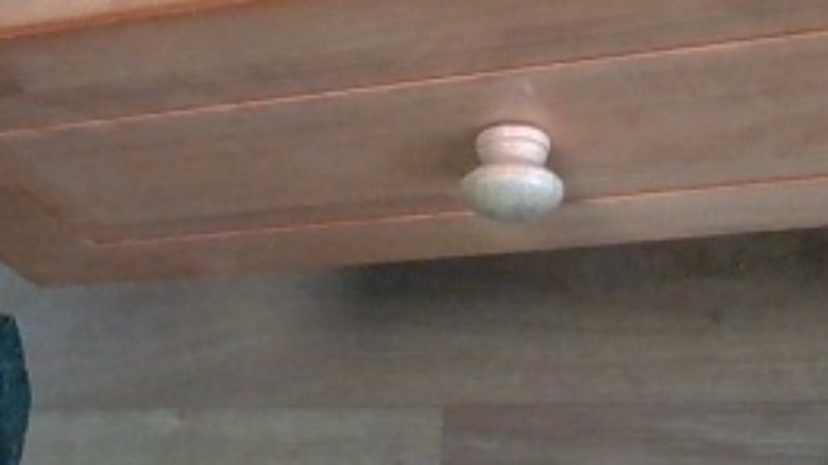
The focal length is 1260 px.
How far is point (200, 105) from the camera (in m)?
0.315
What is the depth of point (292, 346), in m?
0.693
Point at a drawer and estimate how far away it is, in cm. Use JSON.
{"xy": [665, 80], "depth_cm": 29.0}
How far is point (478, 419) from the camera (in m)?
0.636
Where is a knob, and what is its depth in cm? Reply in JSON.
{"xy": [507, 175], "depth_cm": 30.4}
